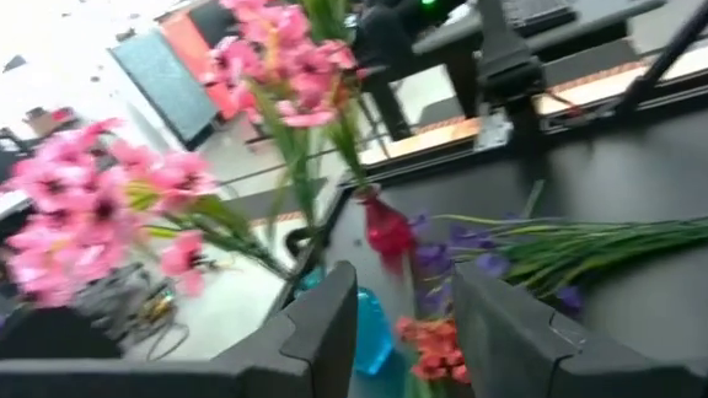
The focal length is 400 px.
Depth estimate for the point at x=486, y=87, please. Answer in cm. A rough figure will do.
It's about 60 cm away.
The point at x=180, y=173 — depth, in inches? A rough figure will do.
It's roughly 9 in from the lens.
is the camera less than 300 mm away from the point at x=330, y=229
No
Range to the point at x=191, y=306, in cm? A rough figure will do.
254 cm from the camera.
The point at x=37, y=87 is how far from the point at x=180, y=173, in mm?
Roughly 5684 mm.
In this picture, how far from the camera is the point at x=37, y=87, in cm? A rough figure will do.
Its depth is about 459 cm.
